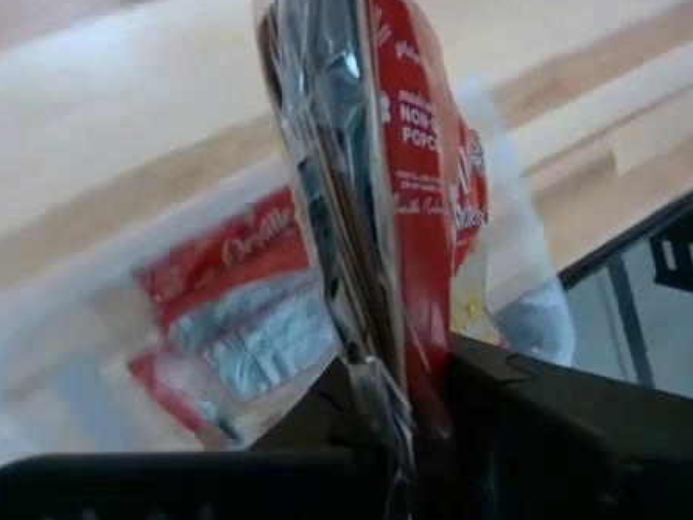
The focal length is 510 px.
Question: Quick one: depth of the point at x=147, y=70 (centimeters)?
Answer: That's 33.4 centimeters.

Question: Tell me if the point at x=114, y=56 is beyond 42 centimeters from the camera.
Answer: nope

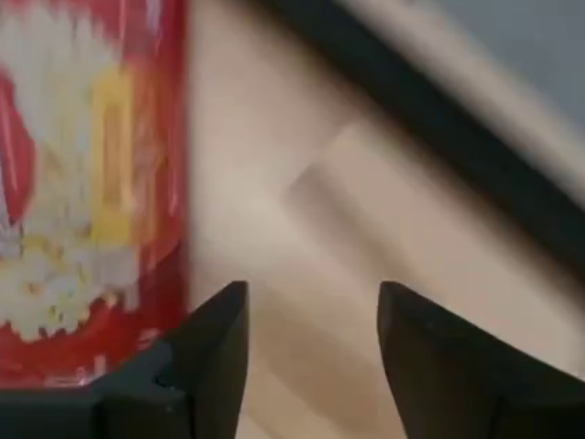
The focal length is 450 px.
Question: Quick one: depth of the bag near x=32, y=193 (centimeters)?
Answer: That's 15.0 centimeters.

Question: Tell me if the point at x=441, y=18 is beyond 10 centimeters from the camera.
Answer: yep

